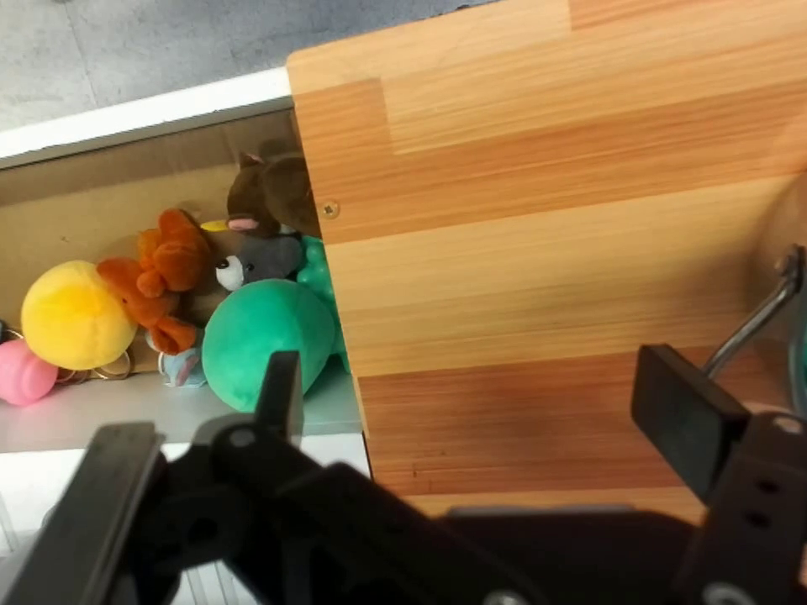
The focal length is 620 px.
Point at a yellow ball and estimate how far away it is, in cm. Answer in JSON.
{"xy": [78, 328], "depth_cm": 35.7}
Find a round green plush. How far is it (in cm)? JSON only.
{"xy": [272, 318], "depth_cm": 30.8}
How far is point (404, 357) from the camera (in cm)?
27.2
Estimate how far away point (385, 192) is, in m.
0.252
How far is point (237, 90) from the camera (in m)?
0.264
